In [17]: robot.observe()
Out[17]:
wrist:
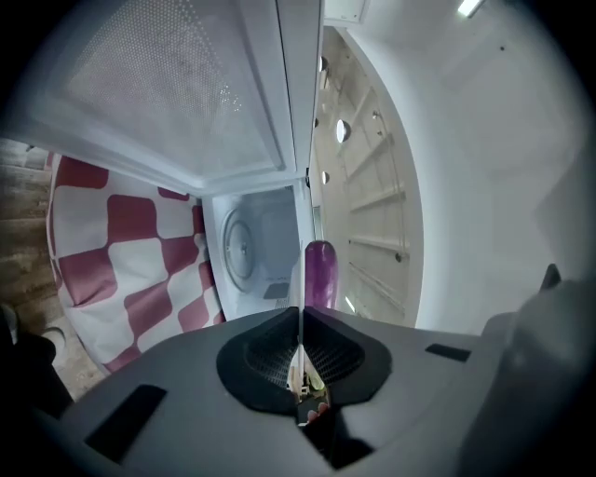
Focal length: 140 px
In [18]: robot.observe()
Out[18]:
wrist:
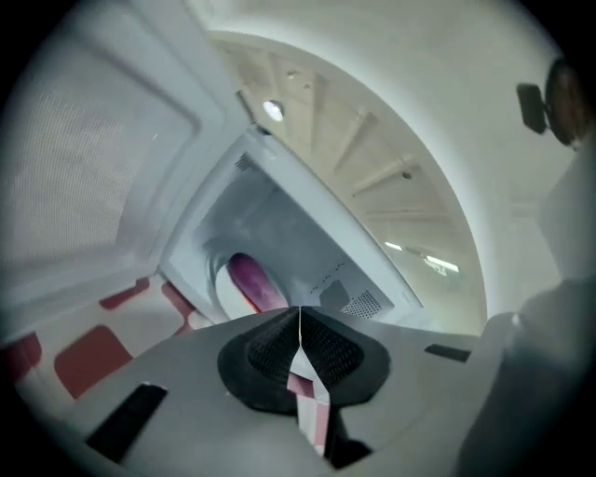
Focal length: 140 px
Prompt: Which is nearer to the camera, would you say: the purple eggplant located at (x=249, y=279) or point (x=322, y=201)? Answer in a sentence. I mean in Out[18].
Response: I'd say point (x=322, y=201).

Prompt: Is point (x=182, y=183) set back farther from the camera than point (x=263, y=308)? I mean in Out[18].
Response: No

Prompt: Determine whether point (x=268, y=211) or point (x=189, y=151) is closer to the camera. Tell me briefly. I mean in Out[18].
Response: Should be point (x=189, y=151).

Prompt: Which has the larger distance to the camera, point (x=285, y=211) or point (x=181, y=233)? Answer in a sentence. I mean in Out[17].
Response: It would be point (x=285, y=211).

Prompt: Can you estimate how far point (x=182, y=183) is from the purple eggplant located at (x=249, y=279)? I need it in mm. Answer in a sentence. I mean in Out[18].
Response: It's about 152 mm.

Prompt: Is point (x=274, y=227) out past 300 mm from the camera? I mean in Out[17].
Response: Yes

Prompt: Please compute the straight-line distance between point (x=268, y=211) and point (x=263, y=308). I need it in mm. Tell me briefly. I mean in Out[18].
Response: Roughly 246 mm.

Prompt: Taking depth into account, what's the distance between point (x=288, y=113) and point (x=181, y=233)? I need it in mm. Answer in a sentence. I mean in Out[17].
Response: It comes to 259 mm.

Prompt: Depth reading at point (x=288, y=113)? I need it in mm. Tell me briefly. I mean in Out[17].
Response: Roughly 96 mm.

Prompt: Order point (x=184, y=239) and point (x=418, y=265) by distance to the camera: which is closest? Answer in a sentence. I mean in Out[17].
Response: Point (x=184, y=239) is closest.

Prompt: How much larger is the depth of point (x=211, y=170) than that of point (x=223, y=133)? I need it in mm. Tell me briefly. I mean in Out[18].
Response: Around 24 mm deeper.

